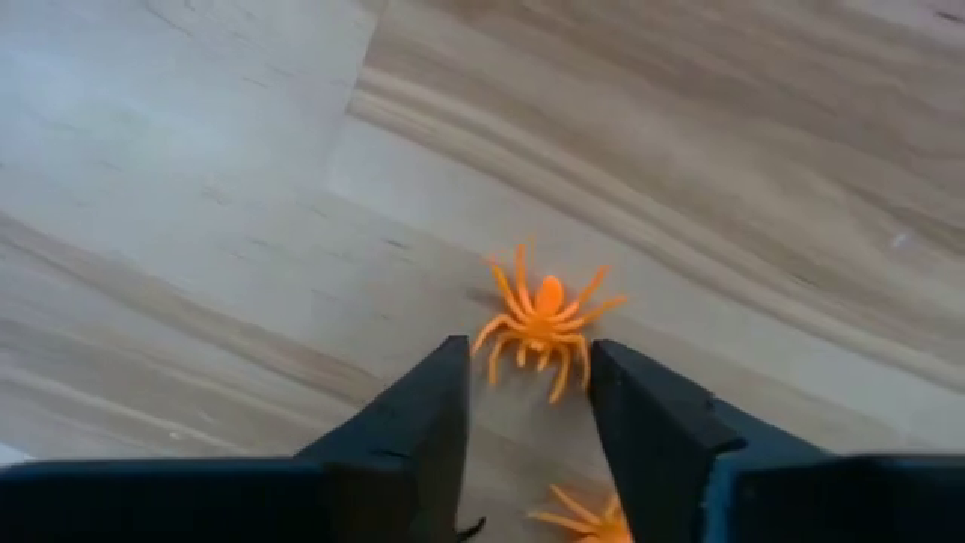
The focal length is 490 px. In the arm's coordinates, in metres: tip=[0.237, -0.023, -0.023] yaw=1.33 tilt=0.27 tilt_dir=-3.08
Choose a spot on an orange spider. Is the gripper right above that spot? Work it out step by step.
Orange spider: at (539, 320)
Where the gripper would land: (540, 357)
Error right in the image ≈ 0.000 m
Error up in the image ≈ 0.009 m
Image right, in the arm's axes = (cos(yaw), sin(yaw)) = (cos(1.33), sin(1.33)) = (0.238, 0.971)
Image up, in the arm's axes = (-sin(yaw), cos(yaw)) = (-0.971, 0.238)
Move = error right * image right + error up * image up = 0.000 * (0.238, 0.971) + 0.009 * (-0.971, 0.238) = (-0.009, 0.002) m
New position = tip + move = (0.237, -0.023) + (-0.009, 0.002) = (0.228, -0.021) m
Length of the move = sqrt((-0.009)^2 + 0.002^2) = 0.009 m
Lined up (within 0.02 m)? 0.009 < 0.02, so yes
